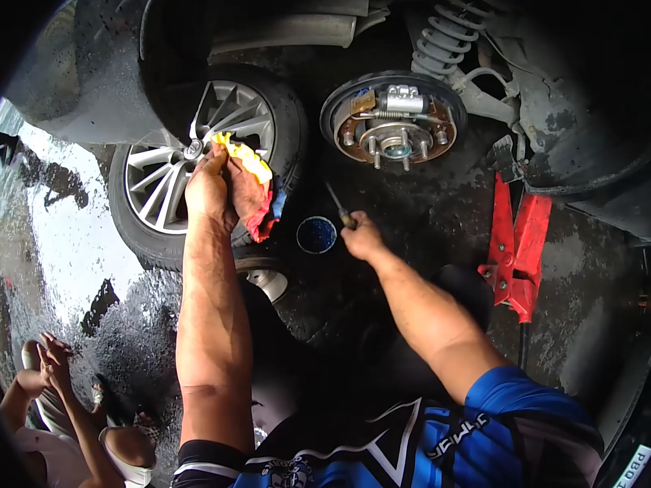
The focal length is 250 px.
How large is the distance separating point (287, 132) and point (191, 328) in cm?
46.4

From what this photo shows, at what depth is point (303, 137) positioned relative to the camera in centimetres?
55.2

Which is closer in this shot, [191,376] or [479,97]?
[191,376]

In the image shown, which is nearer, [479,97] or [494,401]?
[494,401]

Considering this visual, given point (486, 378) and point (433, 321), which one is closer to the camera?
point (486, 378)

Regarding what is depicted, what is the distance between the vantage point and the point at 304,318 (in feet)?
2.37

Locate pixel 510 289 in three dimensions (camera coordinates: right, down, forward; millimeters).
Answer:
(574, 140, 618)

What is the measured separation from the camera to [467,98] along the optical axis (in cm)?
48.8

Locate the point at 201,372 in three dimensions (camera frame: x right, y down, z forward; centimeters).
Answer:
(-15.2, 14.9, 24.3)

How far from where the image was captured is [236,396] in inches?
10.21

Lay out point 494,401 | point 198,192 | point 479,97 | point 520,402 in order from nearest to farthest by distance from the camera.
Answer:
point 520,402 < point 494,401 < point 198,192 < point 479,97

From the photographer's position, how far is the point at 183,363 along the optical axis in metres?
0.25

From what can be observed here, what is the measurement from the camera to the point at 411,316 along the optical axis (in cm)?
35.8

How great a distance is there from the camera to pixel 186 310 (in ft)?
0.88

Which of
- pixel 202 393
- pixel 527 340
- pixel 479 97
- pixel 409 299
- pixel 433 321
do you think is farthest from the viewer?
pixel 527 340

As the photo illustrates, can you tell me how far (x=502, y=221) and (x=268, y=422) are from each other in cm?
89.8

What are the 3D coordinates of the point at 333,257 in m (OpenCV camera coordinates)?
(0.024, 0.040, 0.738)

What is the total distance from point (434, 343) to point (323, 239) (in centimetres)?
44.8

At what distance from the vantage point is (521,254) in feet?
2.08

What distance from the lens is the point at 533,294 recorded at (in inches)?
24.40

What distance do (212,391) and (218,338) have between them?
6.7cm

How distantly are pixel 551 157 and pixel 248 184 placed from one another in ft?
2.34

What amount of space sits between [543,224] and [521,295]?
270mm
